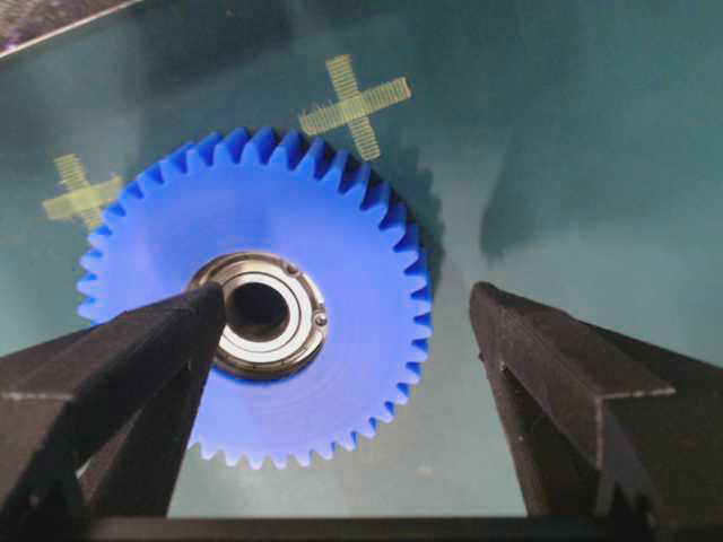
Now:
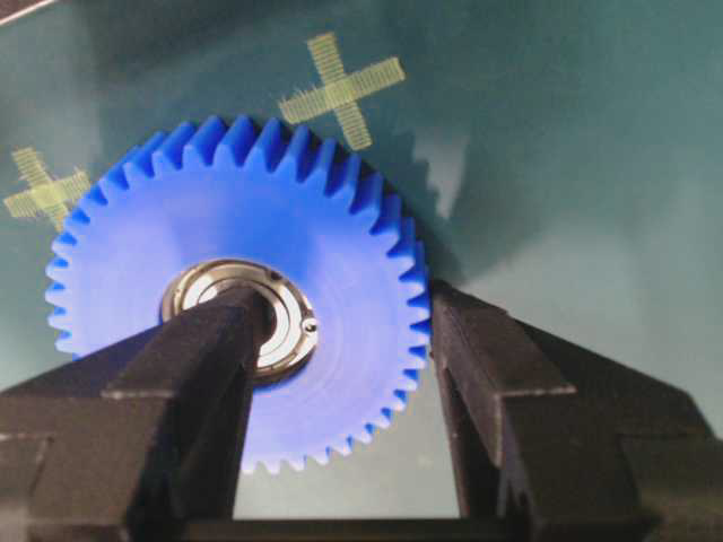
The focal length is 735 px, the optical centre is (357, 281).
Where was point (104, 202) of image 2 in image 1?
[140, 196]
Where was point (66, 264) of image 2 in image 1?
[100, 255]
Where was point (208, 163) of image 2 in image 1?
[236, 160]
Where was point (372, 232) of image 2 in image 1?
[380, 227]
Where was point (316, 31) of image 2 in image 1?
[334, 52]
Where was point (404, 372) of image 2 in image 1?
[407, 364]
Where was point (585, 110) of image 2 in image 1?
[572, 126]
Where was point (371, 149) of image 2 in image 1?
[379, 160]
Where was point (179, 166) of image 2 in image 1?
[209, 163]
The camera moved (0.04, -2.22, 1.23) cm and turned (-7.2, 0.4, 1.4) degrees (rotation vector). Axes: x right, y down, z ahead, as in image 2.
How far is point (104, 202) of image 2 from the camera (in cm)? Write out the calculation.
In image 1: (140, 196)
Lens distortion: small
Without the rotation = (140, 196) rotated by (7.2, -0.4, -1.4) degrees = (126, 106)
Shift in y = 106 - 202 = -96 px
Pixels from centre = 106 - 281 = -175 px
Depth = (focal length * move down - pixels from centre * move ahead) / shift = (735 * (-2.22) - (-175) * 1.23) / (-96) = (-1631.7 - (-215.25)) / (-96) = -1416.45 / (-96) = 14.8 cm
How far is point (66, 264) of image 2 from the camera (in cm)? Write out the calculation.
In image 1: (100, 255)
Lens distortion: small
Without the rotation = (100, 255) rotated by (7.2, -0.4, -1.4) degrees = (89, 168)
Shift in y = 168 - 264 = -96 px
Pixels from centre = 168 - 281 = -113 px
Depth = (focal length * move down - pixels from centre * move ahead) / shift = (735 * (-2.22) - (-113) * 1.23) / (-96) = (-1631.7 - (-138.99)) / (-96) = -1492.71 / (-96) = 15.5 cm
